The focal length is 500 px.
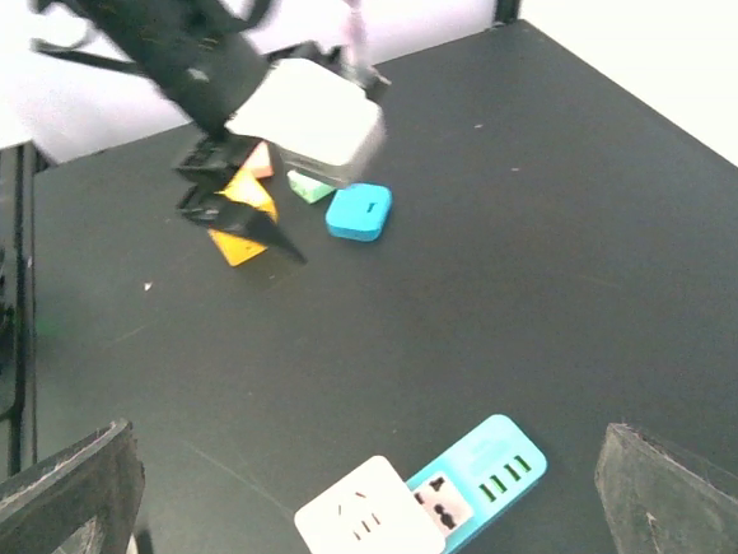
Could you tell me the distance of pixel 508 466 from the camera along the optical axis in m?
0.329

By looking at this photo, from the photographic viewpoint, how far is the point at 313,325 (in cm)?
44.4

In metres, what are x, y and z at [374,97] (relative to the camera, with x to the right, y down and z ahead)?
(0.003, -0.090, 0.250)

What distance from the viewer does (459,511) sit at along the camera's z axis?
314mm

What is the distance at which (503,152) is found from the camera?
56.8cm

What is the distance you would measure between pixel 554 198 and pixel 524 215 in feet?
0.135

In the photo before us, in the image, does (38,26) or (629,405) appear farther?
(38,26)

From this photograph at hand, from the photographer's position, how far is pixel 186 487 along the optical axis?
36.4 cm

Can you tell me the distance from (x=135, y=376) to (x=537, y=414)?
33.4 cm

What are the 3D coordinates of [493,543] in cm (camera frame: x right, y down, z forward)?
(8.2, 17.6, 32.9)

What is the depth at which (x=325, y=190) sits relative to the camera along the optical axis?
53.5 cm

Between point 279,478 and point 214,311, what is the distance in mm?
170

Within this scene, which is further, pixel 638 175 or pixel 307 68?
pixel 638 175

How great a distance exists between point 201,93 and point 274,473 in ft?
0.871

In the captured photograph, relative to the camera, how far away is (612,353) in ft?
1.333

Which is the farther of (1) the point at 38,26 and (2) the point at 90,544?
(1) the point at 38,26

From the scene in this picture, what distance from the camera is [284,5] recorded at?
25.45 inches

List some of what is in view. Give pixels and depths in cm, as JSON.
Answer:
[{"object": "strip", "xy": [489, 473], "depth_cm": 32.7}, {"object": "white plug", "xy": [368, 522], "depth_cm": 25.9}]
